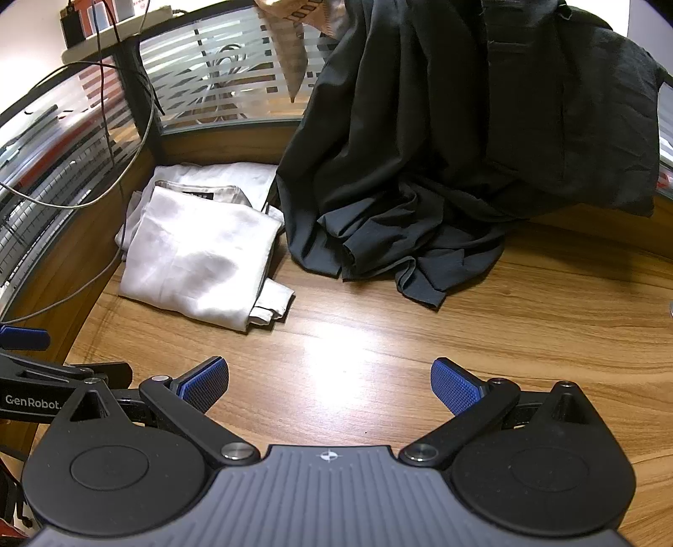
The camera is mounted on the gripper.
Which is at less depth: the surface at (329,76) or the surface at (161,208)?
Answer:
The surface at (329,76)
Which is at less depth: the surface at (522,303) or the surface at (133,217)?
Answer:
The surface at (522,303)
Which is at less depth: the surface at (563,342) or the surface at (100,203)?
Answer:
The surface at (563,342)
please estimate depth for the surface at (388,213)
No need to be exact.
Answer:
392 mm
If you measured straight from the surface at (100,203) to the surface at (388,213) with a ruler, what would you get? No need to be exact.
Answer:
480 mm
Let me check the distance from the surface at (563,342) to the surface at (161,208). No need to be exact.
Answer:
616 mm
